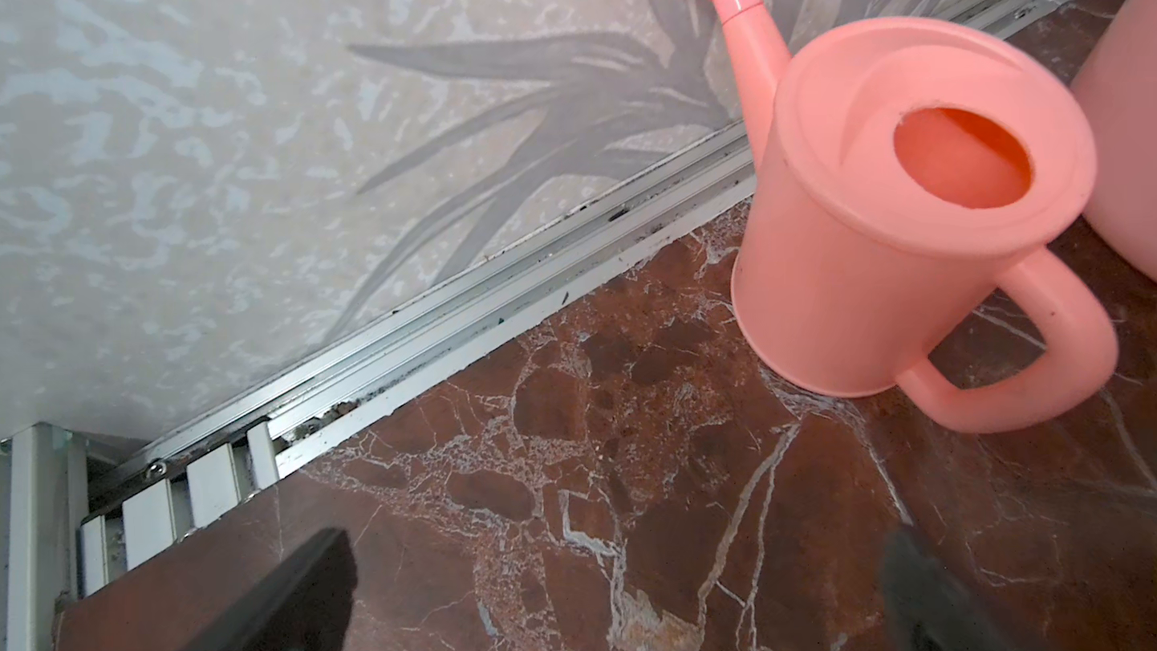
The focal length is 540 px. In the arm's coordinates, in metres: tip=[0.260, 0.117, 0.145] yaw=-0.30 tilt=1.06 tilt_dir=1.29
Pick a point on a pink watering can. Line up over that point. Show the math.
Pink watering can: pixel (921, 143)
Going straight down, the gripper lands at: (620, 598)
Offset right in the image ≈ 0.104 m
Offset up in the image ≈ 0.119 m
Image right, in the arm's axes = (cos(yaw), sin(yaw)) = (cos(-0.30), sin(-0.30)) = (0.955, -0.296)
Image up, in the arm's axes = (-sin(yaw), cos(yaw)) = (0.296, 0.955)
Move = offset right · image right + offset up · image up = 0.104 · (0.955, -0.296) + 0.119 · (0.296, 0.955) = (0.135, 0.083) m
Goal = tip + move = (0.260, 0.117) + (0.135, 0.083) = (0.395, 0.200) m
Length of the move = √(0.135² + 0.083²) = 0.158 m
Lined up already (within 0.02 m)? 0.158 ≥ 0.02, so no
